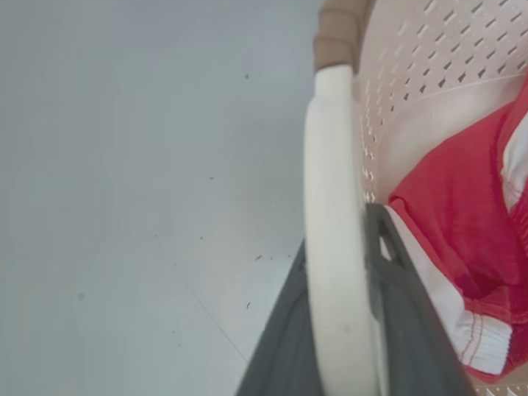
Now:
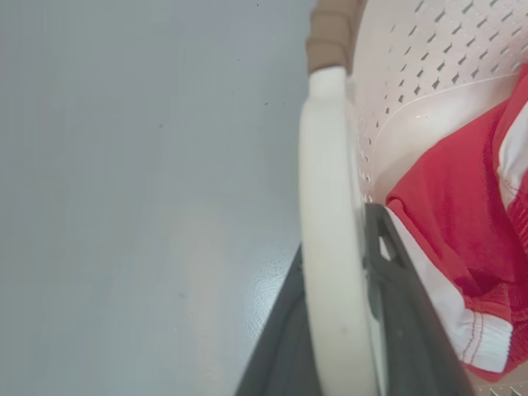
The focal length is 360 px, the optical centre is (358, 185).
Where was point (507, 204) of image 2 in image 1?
moved
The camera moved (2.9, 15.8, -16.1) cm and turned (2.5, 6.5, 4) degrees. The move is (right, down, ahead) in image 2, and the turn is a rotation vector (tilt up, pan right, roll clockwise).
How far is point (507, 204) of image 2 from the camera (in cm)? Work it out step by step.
In image 1: it moved, so can't triangulate
Estimated depth ~ 18.0 cm
